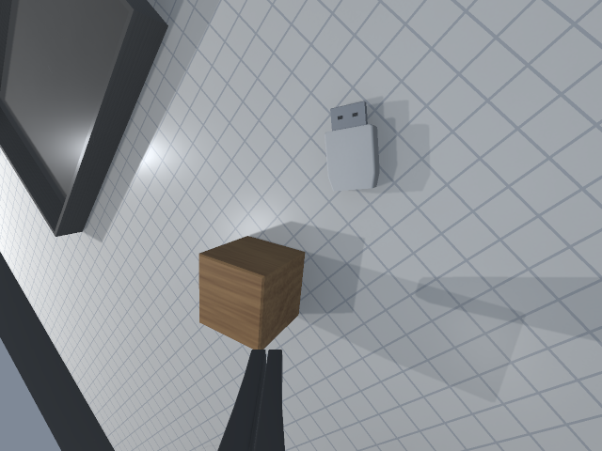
Input: From the camera, how far is the tray at (66,93)? No need to be exact.
Output: 21 cm.
Input: From the camera, how far is the spot at (73,106)? No need to be exact.
Output: 21 cm.
Input: From the camera, how far is the cube at (250,289)? No need to be exact.
Output: 11 cm.
Input: From the camera, how far is the plug at (352,148)? No need to be exact.
Output: 11 cm.
Input: From the camera, how far is the spot at (363,318)? No need to be exact.
Output: 13 cm.
Input: From the camera, how far is the spot at (263,22)? No need to be exact.
Output: 13 cm.
